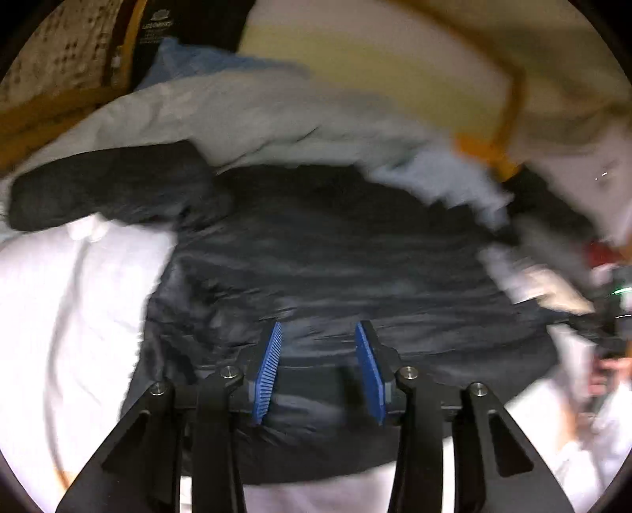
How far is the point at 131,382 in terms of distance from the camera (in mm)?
141

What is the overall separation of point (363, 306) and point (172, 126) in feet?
1.883

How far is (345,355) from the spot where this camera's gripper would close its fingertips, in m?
0.093

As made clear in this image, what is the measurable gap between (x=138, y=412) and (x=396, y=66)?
1.284 meters

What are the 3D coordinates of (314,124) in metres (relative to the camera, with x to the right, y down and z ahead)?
(0.000, -0.366, 0.564)

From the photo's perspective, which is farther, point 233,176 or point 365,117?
point 365,117

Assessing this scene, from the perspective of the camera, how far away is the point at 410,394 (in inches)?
2.60

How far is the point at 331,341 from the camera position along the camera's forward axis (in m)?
0.215

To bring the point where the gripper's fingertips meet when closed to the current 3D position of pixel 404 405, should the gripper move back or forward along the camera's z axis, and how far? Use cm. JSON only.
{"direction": "back", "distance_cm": 6.8}

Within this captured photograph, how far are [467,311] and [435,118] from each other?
1.117 meters

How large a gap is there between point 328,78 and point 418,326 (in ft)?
3.440

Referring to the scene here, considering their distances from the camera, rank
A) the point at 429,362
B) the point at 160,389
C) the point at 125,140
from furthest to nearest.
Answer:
1. the point at 125,140
2. the point at 429,362
3. the point at 160,389

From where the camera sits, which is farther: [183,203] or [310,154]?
[310,154]

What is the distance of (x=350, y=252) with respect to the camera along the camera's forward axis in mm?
325

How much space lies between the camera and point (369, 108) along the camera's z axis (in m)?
0.683

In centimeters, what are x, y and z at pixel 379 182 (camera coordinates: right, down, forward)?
(16.1, -20.0, 56.0)

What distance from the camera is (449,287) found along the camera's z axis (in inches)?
12.96

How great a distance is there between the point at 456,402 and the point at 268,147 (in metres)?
0.615

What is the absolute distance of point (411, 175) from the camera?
0.712 metres

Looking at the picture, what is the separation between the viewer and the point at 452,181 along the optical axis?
2.186 feet

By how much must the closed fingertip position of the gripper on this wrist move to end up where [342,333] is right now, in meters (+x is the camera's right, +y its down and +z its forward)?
(0.027, 0.031, 0.092)

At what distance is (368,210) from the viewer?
1.651 ft

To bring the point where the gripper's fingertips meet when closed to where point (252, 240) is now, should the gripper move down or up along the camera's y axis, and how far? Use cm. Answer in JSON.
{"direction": "up", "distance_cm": 6.4}

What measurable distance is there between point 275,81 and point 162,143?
0.383 metres

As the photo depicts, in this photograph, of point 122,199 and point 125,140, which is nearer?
point 122,199

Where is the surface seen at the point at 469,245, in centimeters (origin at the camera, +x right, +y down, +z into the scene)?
(34.4, -4.0, 45.8)

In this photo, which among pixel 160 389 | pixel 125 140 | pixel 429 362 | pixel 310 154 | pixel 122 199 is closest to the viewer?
pixel 160 389
